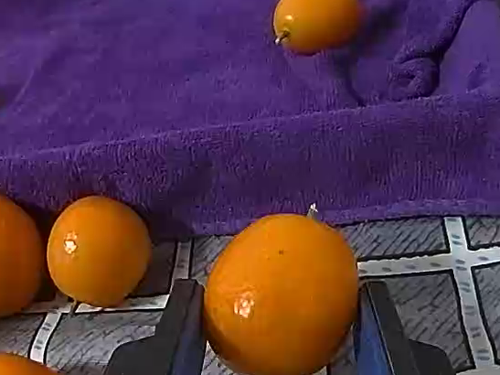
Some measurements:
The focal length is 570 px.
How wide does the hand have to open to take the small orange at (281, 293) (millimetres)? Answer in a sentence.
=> The small orange at (281, 293) measures 30 mm across.
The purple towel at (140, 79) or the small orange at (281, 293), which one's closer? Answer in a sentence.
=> Of the small orange at (281, 293) and the purple towel at (140, 79), the shallower in depth is the small orange.
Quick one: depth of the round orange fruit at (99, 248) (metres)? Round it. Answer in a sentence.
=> The round orange fruit at (99, 248) is at a depth of 0.16 m.
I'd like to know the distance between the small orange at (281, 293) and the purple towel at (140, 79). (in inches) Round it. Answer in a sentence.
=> The vector from the small orange at (281, 293) to the purple towel at (140, 79) has a length of 7 in.
